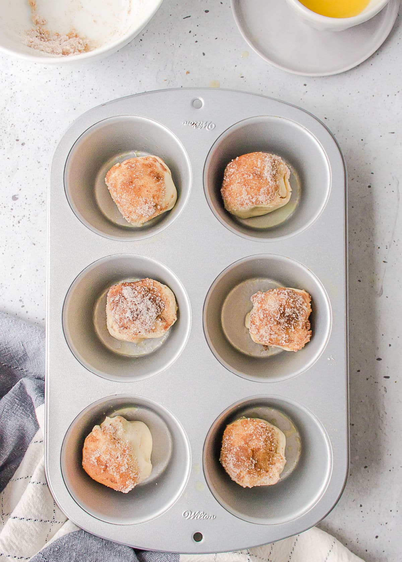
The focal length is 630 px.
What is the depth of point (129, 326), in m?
0.452
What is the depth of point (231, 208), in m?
0.464
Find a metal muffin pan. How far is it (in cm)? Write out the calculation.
Pixel: (204, 321)
Opposite edges: (194, 88), (201, 550)
Size in the image = √((201 - 194)² + (550 - 88)²) = 462 px
Actual size ≈ 32.8 cm
Depth = focal length · actual size / size in the image = 630 · 32.8 / 462 = 44.7 cm
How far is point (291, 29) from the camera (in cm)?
47.5
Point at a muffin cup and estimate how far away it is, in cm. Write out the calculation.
Pixel: (160, 461)
Opposite edges: (78, 504), (176, 420)
Size in the image = √((176 - 78)² + (504 - 420)²) = 129 px
Actual size ≈ 9.4 cm
Depth = focal length · actual size / size in the image = 630 · 9.4 / 129 = 45.9 cm
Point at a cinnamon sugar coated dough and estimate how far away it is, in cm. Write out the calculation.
Pixel: (118, 453)
Opposite edges: (108, 487), (128, 421)
Size in the image = √((128 - 108)² + (487 - 421)²) = 69 px
Actual size ≈ 4.9 cm
Depth = focal length · actual size / size in the image = 630 · 4.9 / 69 = 44.7 cm
